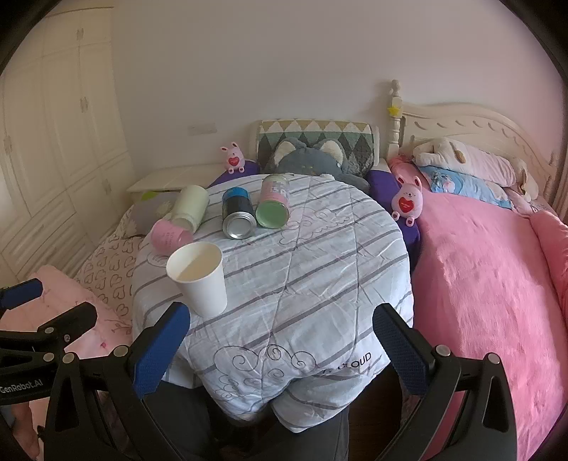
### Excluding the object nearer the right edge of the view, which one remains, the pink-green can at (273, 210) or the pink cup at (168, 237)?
the pink cup

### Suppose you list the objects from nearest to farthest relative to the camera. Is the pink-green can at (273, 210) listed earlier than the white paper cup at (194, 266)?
no

